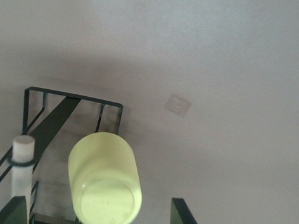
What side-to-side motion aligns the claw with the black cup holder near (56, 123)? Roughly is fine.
5 cm left
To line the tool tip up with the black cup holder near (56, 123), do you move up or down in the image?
up
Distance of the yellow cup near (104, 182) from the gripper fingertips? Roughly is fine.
4 cm
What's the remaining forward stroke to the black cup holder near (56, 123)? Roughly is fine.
8 cm
